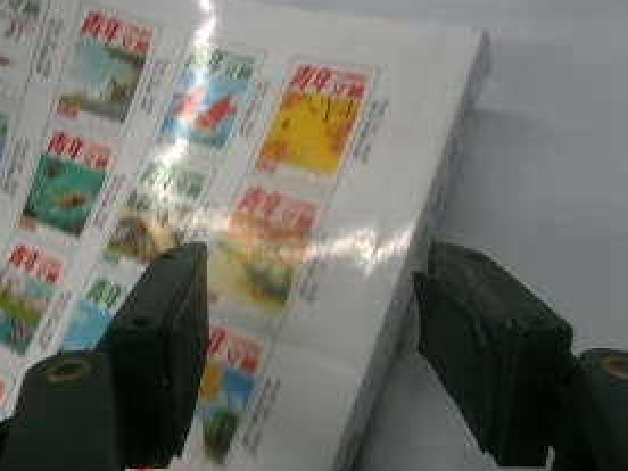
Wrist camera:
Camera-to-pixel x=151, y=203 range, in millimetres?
147

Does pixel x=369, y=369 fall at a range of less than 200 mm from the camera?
Yes

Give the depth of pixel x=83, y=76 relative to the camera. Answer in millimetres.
159

